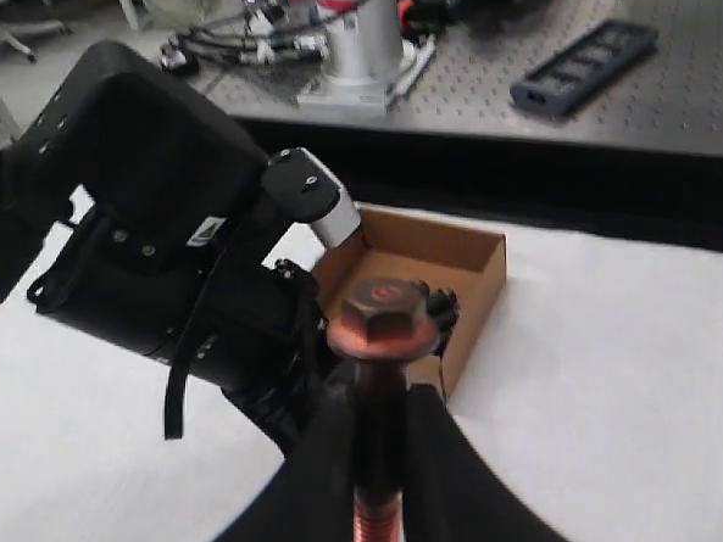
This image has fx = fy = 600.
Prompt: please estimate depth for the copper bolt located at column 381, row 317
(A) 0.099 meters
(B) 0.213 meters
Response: (A)

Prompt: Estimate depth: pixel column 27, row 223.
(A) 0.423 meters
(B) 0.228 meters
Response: (B)

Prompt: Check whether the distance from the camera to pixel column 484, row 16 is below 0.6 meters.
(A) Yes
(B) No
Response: (B)

